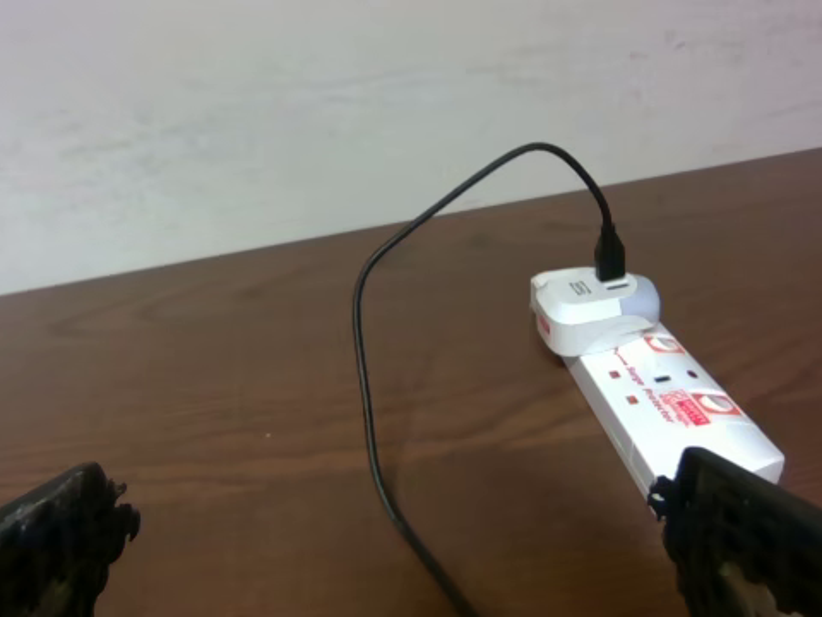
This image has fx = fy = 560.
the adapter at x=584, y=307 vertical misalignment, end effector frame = 65 millimetres down
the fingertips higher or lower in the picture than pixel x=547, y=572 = higher
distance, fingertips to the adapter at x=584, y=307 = 263 millimetres
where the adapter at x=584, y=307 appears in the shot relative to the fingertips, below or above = above
